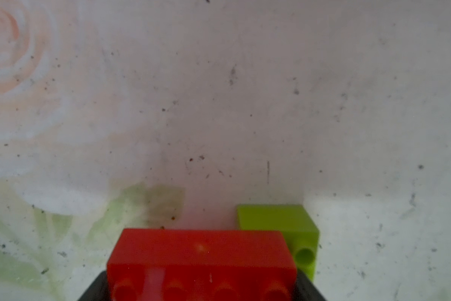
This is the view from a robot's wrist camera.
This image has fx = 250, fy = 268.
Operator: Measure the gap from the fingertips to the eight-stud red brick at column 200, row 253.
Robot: 1.6 cm
